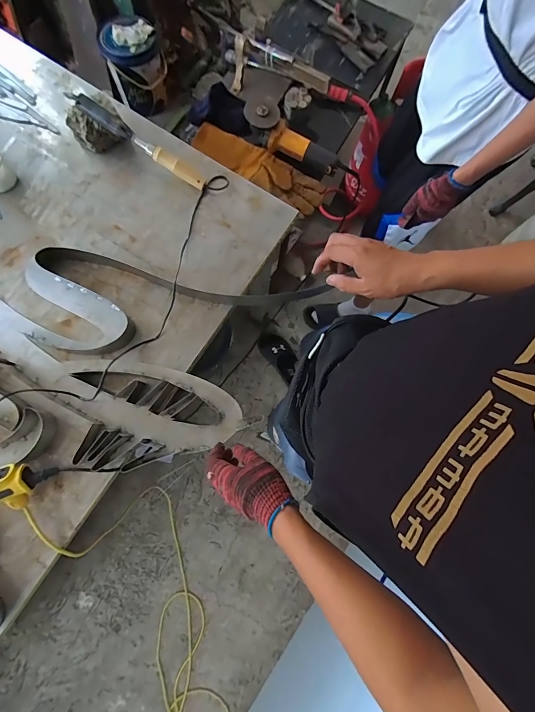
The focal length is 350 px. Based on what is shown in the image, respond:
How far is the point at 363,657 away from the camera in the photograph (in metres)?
0.363

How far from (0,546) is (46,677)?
102.1cm

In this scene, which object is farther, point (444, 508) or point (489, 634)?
point (444, 508)

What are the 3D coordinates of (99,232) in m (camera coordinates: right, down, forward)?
(-0.371, -0.274, 0.778)

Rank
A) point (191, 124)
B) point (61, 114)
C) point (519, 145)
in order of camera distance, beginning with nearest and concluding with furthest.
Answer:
point (519, 145)
point (61, 114)
point (191, 124)

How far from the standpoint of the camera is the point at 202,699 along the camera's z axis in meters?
1.257

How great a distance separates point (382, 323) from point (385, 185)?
0.741 metres

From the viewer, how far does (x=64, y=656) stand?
1264 mm

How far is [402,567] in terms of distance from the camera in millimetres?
218

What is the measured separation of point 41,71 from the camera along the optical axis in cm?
83.6

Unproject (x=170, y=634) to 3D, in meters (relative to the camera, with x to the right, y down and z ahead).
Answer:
(-0.358, 1.027, 1.297)

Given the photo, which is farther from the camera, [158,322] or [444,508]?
[158,322]

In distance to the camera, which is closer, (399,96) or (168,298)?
(168,298)

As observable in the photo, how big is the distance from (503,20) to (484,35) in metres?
0.056

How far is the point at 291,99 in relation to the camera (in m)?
1.008

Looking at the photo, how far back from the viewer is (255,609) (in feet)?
4.313

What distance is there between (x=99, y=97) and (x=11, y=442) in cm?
74.9

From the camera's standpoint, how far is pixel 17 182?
2.581 feet

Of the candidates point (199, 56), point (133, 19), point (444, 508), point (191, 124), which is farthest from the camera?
point (199, 56)

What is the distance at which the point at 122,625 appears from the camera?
1295 millimetres

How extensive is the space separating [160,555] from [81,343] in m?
1.004

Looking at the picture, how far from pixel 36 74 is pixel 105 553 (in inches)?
59.48

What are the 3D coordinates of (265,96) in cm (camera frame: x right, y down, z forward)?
(-0.6, -76.5, 103.6)
